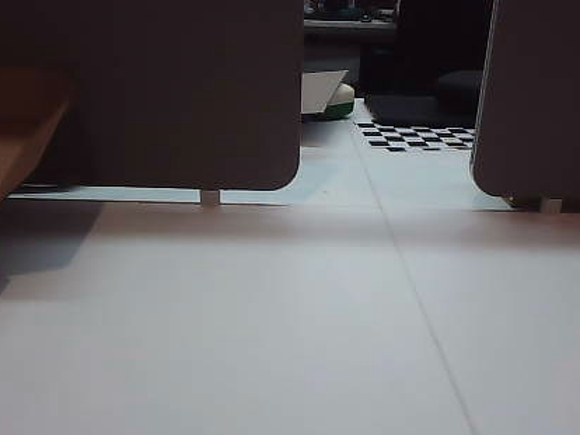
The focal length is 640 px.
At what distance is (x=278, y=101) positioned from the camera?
685mm

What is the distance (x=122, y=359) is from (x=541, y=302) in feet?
1.131

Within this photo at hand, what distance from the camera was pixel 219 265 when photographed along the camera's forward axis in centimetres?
58.6

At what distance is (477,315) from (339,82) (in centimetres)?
72.8

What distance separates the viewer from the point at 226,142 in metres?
0.701

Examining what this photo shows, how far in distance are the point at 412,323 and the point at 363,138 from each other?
2.005ft

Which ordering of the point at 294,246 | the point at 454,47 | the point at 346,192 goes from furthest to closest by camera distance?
1. the point at 454,47
2. the point at 346,192
3. the point at 294,246

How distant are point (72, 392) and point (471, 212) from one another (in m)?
0.500

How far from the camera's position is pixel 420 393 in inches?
16.14

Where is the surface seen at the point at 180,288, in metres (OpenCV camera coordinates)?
(-0.093, 0.060, 0.542)

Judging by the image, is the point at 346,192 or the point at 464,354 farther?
the point at 346,192

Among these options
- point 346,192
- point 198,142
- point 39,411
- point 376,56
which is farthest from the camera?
point 376,56

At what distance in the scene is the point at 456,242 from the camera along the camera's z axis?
0.655 meters

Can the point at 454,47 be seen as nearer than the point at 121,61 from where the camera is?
No

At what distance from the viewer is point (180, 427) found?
1.223ft

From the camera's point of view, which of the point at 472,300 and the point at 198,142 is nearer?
the point at 472,300

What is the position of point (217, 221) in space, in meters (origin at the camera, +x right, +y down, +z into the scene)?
(-0.078, 0.004, 0.690)

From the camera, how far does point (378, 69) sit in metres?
3.301

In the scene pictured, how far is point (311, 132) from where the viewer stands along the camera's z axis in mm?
1097

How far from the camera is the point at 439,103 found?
1249mm

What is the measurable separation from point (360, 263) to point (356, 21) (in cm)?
291.2

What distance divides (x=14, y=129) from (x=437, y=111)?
2.687 ft

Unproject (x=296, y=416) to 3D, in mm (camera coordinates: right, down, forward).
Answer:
(4, 122, 385)
